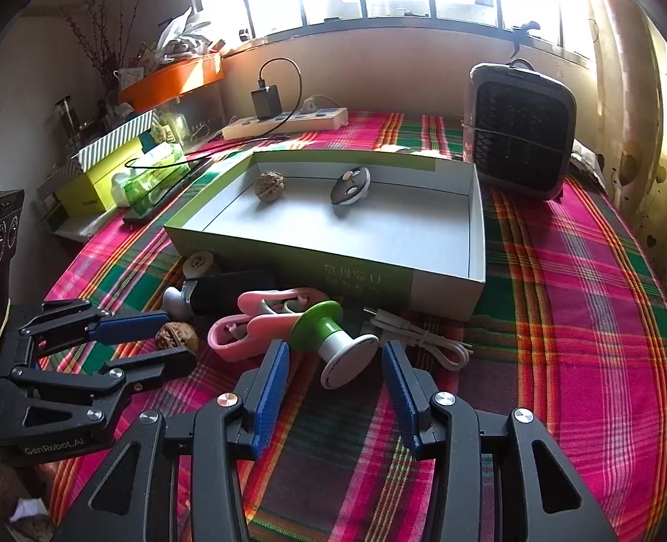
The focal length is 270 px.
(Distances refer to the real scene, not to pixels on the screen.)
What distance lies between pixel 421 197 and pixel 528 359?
167 mm

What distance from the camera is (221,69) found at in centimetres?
49.3

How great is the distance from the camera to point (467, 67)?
0.375 metres

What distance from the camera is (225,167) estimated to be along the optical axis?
36.5cm

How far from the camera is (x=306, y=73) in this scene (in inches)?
19.56

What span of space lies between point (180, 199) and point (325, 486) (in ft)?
1.171

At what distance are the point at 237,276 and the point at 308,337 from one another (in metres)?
0.061

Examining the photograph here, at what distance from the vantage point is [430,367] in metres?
0.131

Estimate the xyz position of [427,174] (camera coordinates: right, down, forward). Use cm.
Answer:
(8.7, -9.1, 23.4)

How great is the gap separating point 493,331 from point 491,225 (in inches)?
4.24

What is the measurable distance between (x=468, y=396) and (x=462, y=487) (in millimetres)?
85

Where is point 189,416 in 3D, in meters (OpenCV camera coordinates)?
(-0.047, 0.047, 0.070)

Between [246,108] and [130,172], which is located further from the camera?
[246,108]

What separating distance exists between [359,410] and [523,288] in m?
0.135

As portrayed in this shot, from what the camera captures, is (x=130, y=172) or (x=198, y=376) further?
(x=130, y=172)

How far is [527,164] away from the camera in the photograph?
0.198 m

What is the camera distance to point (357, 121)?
17.77 inches

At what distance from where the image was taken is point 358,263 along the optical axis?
0.468ft

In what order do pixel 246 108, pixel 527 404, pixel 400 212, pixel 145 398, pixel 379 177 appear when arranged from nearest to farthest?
pixel 527 404 < pixel 145 398 < pixel 400 212 < pixel 379 177 < pixel 246 108

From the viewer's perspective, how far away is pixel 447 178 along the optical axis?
0.747 ft

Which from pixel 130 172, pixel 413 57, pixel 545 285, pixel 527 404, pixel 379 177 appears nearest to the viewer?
pixel 527 404

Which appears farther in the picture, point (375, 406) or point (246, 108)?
point (246, 108)

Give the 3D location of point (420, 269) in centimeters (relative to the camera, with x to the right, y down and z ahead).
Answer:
(4.3, -0.1, 12.9)
